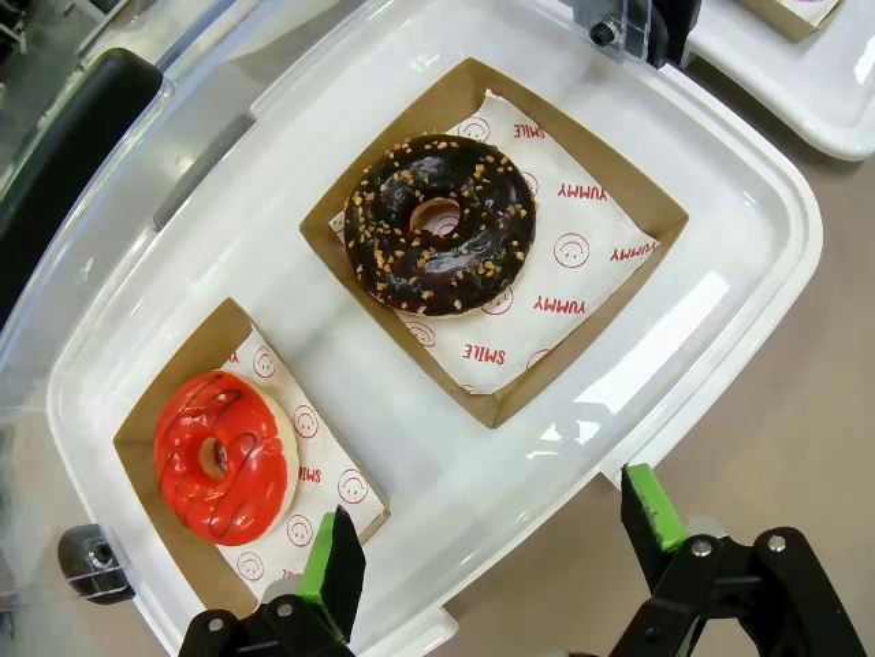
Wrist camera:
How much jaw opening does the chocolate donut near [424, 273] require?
I'd estimate 8.8 centimeters.
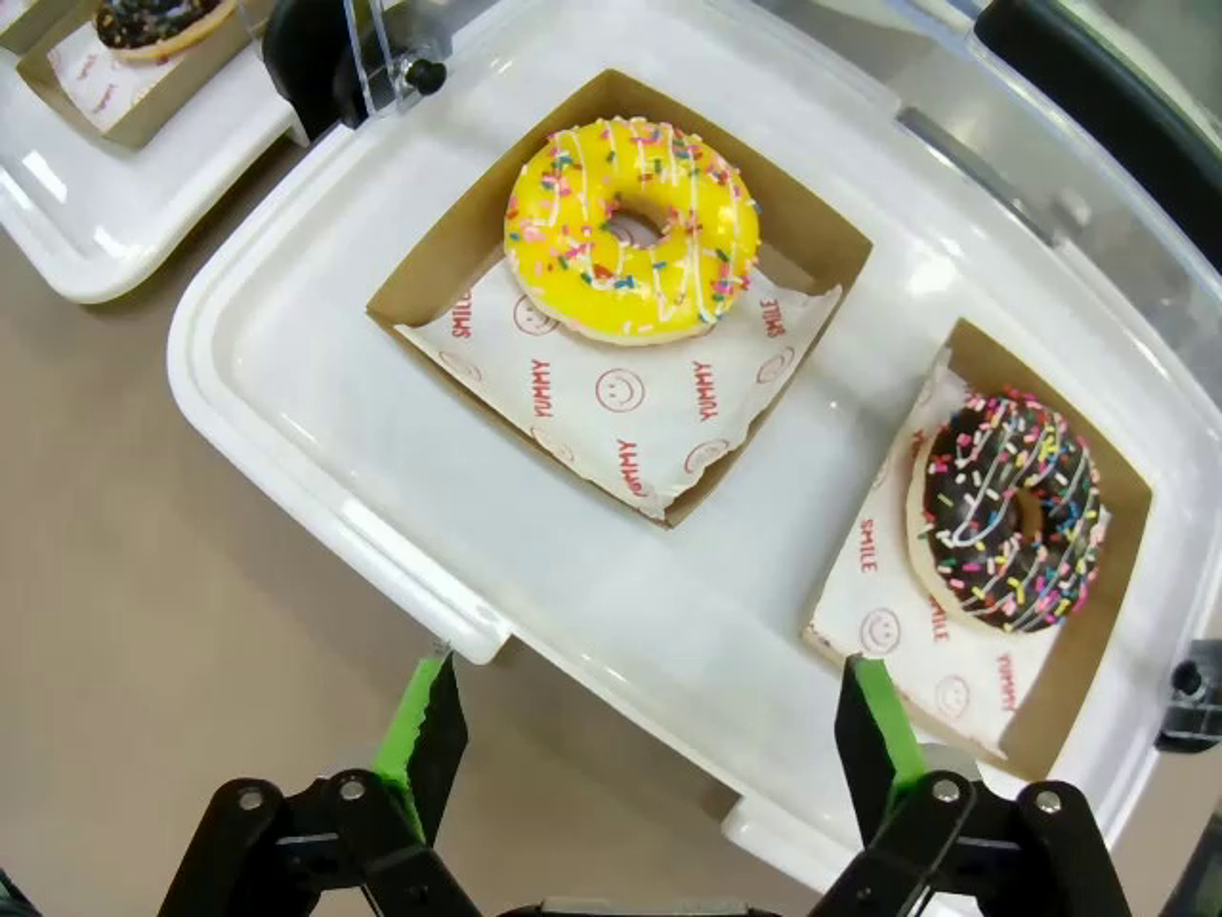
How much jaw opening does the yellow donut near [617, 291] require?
I'd estimate 9.2 centimeters.
